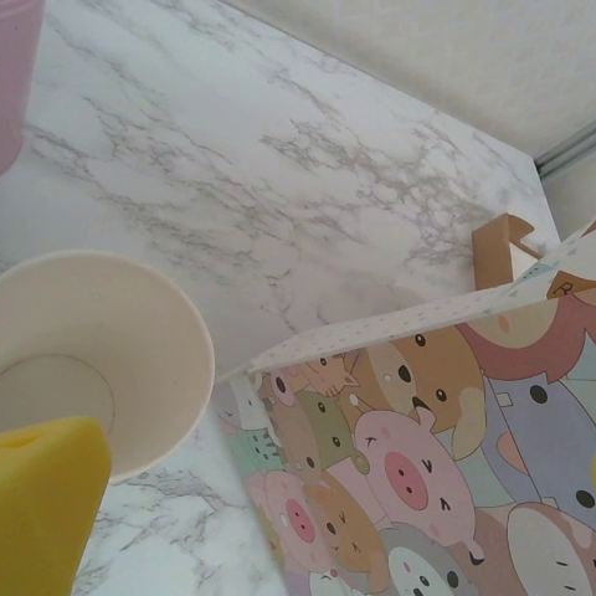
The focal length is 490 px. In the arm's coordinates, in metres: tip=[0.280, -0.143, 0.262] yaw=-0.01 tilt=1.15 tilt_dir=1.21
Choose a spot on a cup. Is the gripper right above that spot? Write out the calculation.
Cup: at (80, 332)
Going straight down, the gripper lands at: (79, 520)
Gap right in the picture ≈ -0.035 m
Gap up in the picture ≈ 0.079 m
Picture right, in the arm's axes = (cos(yaw), sin(yaw)) = (cos(-0.01), sin(-0.01)) = (1.000, -0.010)
Picture up, in the arm's axes = (-sin(yaw), cos(yaw)) = (0.010, 1.000)
Move = gap right × picture right + gap up × picture up = -0.035 × (1.000, -0.010) + 0.079 × (0.010, 1.000) = (-0.034, 0.079) m
Goal = tip + move = (0.280, -0.143) + (-0.034, 0.079) = (0.246, -0.064) m
Distance to move = √((-0.034)² + 0.079²) = 0.086 m
Lined up (within 0.02 m)? 0.086 ≥ 0.02, so no
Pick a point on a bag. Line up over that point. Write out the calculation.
Bag: at (396, 443)
Going straight down, the gripper lands at: (79, 520)
Gap right in the picture ≈ 0.079 m
Gap up in the picture ≈ 0.025 m
Picture right, in the arm's axes = (cos(yaw), sin(yaw)) = (cos(-0.01), sin(-0.01)) = (1.000, -0.010)
Picture up, in the arm's axes = (-sin(yaw), cos(yaw)) = (0.010, 1.000)
Move = gap right × picture right + gap up × picture up = 0.079 × (1.000, -0.010) + 0.025 × (0.010, 1.000) = (0.079, 0.024) m
Goal = tip + move = (0.280, -0.143) + (0.079, 0.024) = (0.359, -0.119) m
Distance to move = √(0.079² + 0.024²) = 0.083 m
Lined up already (within 0.02 m)? 0.083 ≥ 0.02, so no
